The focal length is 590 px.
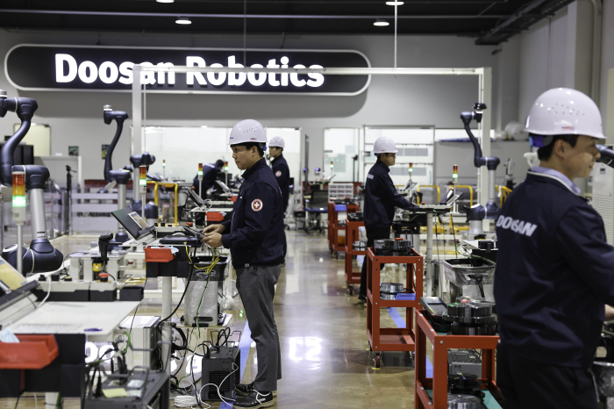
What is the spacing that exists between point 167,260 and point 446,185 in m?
11.3

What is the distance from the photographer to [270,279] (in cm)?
367

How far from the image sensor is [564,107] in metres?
1.99

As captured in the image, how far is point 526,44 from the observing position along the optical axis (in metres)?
14.0

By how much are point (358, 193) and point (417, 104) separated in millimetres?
3019

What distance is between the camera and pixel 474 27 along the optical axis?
1453cm

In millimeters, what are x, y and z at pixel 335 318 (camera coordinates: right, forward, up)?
(292, 6031, -1162)

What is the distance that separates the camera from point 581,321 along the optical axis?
1914mm

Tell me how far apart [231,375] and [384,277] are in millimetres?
4263

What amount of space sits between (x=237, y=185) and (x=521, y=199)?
959cm

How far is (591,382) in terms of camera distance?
1950mm

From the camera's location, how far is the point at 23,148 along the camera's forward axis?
12320mm

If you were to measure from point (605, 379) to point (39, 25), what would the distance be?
1549cm

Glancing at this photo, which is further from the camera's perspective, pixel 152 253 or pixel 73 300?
pixel 152 253

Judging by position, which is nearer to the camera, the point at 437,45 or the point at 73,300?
the point at 73,300

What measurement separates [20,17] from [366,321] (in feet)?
41.2

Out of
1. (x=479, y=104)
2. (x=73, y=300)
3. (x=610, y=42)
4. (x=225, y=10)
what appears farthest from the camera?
(x=225, y=10)

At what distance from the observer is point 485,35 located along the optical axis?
1445 centimetres

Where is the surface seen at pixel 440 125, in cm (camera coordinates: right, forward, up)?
(342, 1508, 203)

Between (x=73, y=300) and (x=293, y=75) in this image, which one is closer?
(x=73, y=300)

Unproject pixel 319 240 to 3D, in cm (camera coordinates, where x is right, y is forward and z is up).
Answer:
(26, 1208, -73)

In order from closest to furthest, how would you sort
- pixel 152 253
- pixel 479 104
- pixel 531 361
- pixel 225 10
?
pixel 531 361 → pixel 152 253 → pixel 479 104 → pixel 225 10

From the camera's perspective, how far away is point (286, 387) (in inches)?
161
